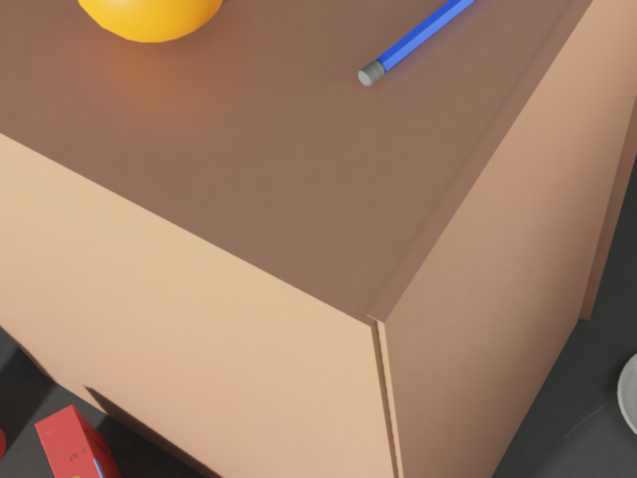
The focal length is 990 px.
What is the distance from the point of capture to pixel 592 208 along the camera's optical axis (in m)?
0.704

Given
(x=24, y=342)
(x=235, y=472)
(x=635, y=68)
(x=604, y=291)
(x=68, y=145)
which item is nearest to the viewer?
(x=68, y=145)

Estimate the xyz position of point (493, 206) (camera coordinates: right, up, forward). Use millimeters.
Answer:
(77, 14, 434)

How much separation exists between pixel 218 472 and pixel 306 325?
1.583 ft

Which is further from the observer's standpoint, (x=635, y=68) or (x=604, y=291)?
(x=604, y=291)

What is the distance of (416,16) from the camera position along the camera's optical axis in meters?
0.438

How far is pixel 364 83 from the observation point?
0.419 m

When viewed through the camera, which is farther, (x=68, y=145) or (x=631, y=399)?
(x=631, y=399)

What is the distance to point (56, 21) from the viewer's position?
46.1 centimetres

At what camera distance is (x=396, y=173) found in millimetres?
396

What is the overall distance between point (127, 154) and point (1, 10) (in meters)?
0.114

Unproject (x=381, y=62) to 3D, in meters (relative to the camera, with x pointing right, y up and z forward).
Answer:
(0.027, 0.075, 0.417)

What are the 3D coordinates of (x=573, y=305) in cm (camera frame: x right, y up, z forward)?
(22.4, -5.8, 86.5)

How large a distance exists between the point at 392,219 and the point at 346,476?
0.247 meters

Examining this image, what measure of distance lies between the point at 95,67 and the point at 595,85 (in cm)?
25.8

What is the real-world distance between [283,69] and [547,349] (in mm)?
486

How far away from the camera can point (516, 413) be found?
0.842 metres

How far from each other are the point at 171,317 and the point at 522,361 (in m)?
0.320

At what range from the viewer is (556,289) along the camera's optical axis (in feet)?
2.375

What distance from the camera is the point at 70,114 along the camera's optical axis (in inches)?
16.98

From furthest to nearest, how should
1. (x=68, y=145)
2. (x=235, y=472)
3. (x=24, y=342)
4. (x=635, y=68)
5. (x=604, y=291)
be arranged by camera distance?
(x=604, y=291)
(x=24, y=342)
(x=235, y=472)
(x=635, y=68)
(x=68, y=145)

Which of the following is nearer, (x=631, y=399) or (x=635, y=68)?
(x=635, y=68)

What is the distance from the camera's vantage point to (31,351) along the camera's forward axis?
0.908m
